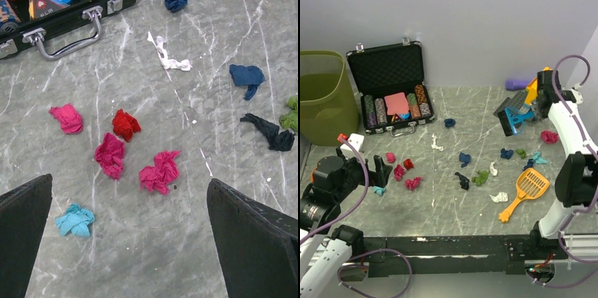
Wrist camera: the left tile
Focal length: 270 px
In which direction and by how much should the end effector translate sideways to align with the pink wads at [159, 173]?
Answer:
31 mm right
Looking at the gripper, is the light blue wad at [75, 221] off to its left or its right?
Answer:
left
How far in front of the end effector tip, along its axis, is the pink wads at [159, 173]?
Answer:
122 mm
